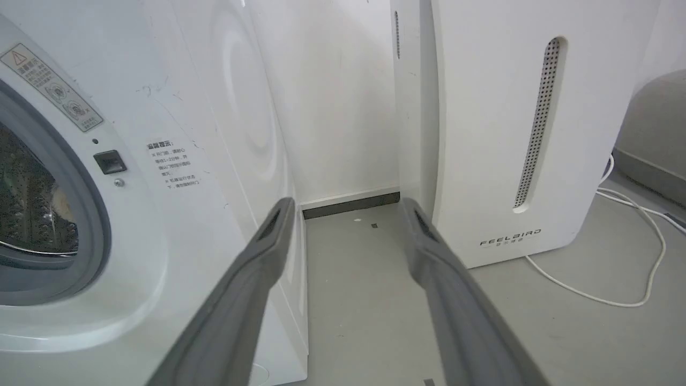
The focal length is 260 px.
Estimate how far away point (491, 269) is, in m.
0.643
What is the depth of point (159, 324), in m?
0.344
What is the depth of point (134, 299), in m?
0.344
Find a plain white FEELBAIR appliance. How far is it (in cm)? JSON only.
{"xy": [517, 68], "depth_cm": 38.5}
